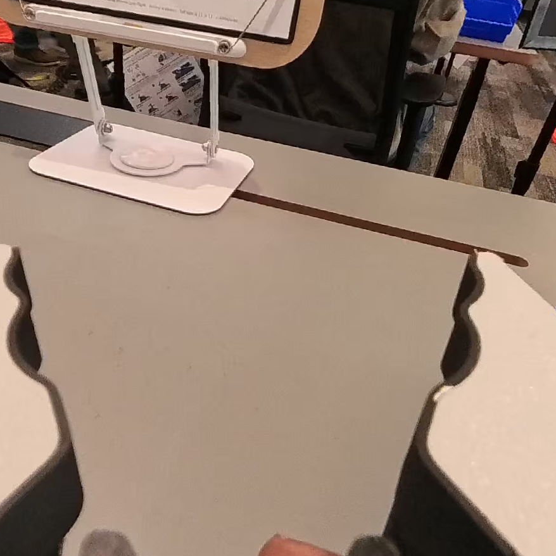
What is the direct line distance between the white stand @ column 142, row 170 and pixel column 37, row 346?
48.4 cm
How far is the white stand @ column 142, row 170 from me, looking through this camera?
56.0 cm
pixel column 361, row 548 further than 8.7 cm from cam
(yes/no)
No
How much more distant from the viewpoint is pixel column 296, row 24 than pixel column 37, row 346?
34.4 cm
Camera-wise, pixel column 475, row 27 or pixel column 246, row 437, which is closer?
Pixel column 246, row 437
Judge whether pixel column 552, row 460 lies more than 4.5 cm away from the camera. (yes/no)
Yes
